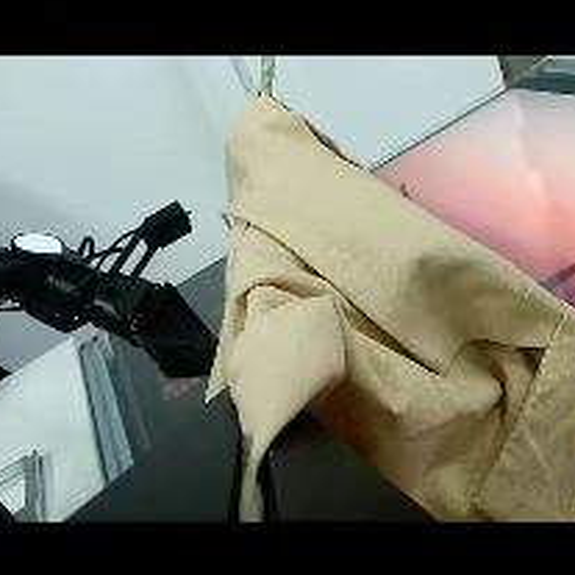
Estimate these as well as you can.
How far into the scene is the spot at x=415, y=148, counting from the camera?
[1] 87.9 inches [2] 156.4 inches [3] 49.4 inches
3
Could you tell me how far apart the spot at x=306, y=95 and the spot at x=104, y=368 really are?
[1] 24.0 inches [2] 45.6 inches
1
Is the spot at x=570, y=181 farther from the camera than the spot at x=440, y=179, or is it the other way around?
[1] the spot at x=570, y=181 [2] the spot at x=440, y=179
2
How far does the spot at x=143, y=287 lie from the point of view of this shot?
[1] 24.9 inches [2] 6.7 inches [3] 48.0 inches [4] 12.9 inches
1
